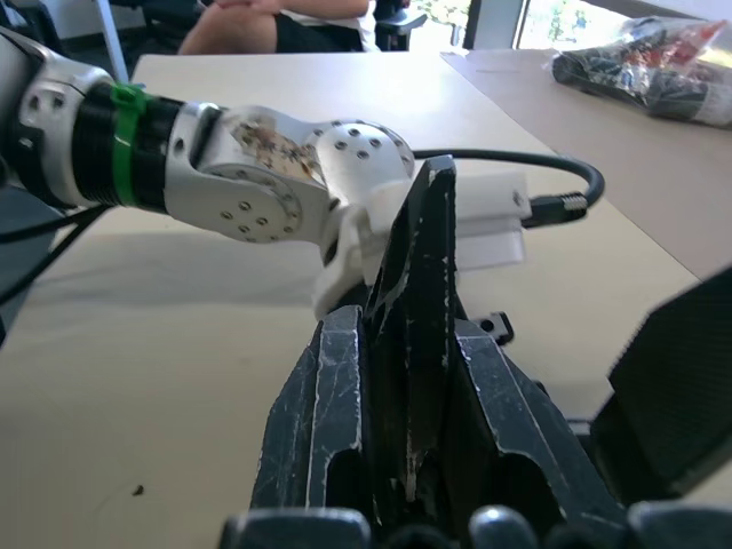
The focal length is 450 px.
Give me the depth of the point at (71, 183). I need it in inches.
About 8.0 inches.

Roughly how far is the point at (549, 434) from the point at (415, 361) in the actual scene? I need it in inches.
About 0.8 inches.

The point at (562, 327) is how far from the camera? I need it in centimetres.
About 24.0 centimetres.

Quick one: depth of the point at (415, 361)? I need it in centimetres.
About 7.1 centimetres.

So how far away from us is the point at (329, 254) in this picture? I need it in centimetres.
About 20.7 centimetres.

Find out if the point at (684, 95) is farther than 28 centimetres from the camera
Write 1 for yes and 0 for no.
1

